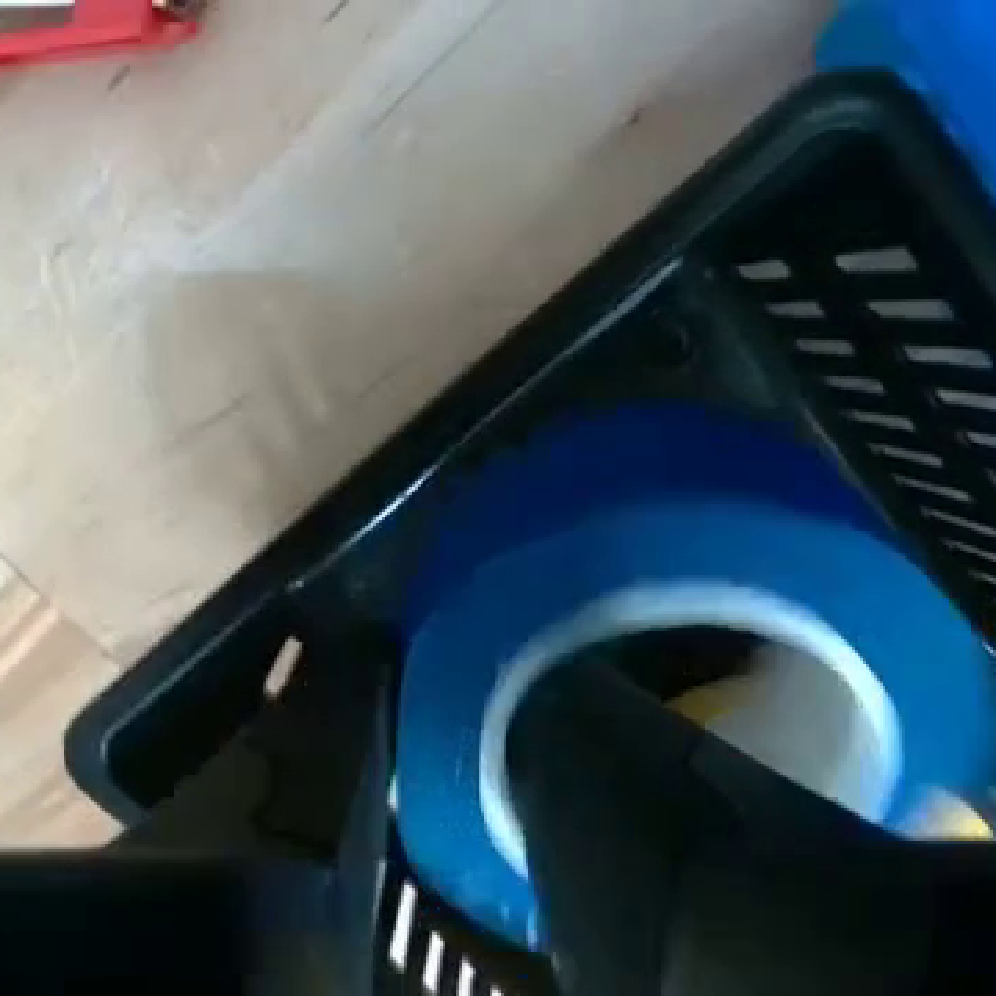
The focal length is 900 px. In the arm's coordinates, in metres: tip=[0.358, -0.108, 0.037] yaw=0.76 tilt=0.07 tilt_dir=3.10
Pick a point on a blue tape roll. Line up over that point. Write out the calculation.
Blue tape roll: at (681, 610)
Spot straight below the gripper: (457, 648)
Error right in the picture ≈ 0.019 m
Error up in the picture ≈ 0.015 m
Picture right, in the arm's axes = (cos(yaw), sin(yaw)) = (cos(0.76), sin(0.76)) = (0.725, 0.689)
Picture up, in the arm's axes = (-sin(yaw), cos(yaw)) = (-0.689, 0.725)
Move = error right * picture right + error up * picture up = 0.019 * (0.725, 0.689) + 0.015 * (-0.689, 0.725) = (0.003, 0.024) m
Target = tip + move = (0.358, -0.108) + (0.003, 0.024) = (0.361, -0.084) m
Length of the move = sqrt(0.003^2 + 0.024^2) = 0.024 m
Lined up already (within 0.02 m)? 0.024 >= 0.02, so no
